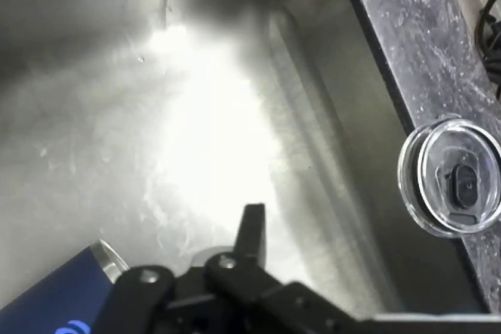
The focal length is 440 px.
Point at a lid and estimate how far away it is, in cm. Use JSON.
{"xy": [452, 163], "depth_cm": 31.2}
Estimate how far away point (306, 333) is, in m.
0.08
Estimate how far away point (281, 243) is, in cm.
41.5
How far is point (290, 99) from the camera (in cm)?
41.8
